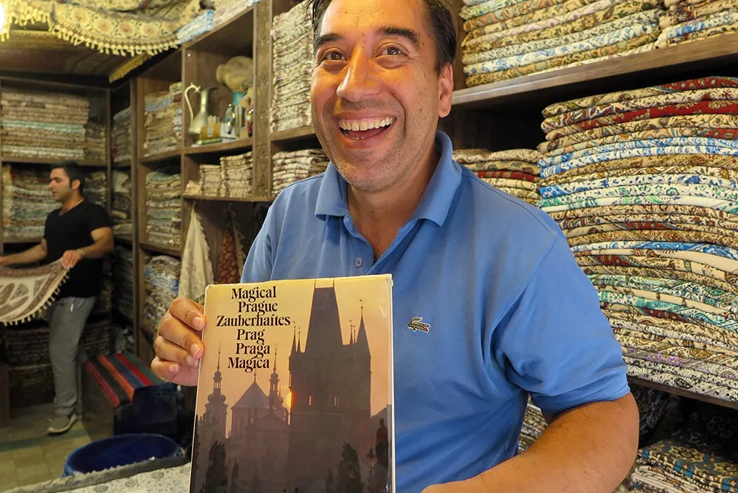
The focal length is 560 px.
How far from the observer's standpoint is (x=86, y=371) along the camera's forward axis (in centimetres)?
379

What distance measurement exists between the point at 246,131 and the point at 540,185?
1.68 m

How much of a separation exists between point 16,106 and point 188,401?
9.66ft

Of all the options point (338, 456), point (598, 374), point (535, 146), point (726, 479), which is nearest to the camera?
point (338, 456)

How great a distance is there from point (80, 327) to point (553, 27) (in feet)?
13.1

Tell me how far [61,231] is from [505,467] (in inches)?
164

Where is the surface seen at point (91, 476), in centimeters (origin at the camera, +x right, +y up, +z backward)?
(-77, -64, -154)

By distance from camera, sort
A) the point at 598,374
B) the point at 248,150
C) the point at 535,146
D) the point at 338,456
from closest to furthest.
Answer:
the point at 338,456 → the point at 598,374 → the point at 535,146 → the point at 248,150

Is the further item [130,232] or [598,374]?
[130,232]

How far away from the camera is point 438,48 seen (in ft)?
3.60

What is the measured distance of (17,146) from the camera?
14.4ft

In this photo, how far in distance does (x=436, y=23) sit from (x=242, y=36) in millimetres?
1976

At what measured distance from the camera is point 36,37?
3397 millimetres

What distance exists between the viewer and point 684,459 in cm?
112

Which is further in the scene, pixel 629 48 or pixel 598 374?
pixel 629 48

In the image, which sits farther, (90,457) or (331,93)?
(90,457)

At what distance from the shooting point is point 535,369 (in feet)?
2.84

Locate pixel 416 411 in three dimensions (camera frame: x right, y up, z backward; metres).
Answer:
(0.08, -0.27, -0.93)

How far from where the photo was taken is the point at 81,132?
471 centimetres

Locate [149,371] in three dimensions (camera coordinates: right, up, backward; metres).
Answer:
(-1.33, -0.76, -3.39)

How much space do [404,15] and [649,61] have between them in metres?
0.46

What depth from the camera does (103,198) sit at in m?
4.89

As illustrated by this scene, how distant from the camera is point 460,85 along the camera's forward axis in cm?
150
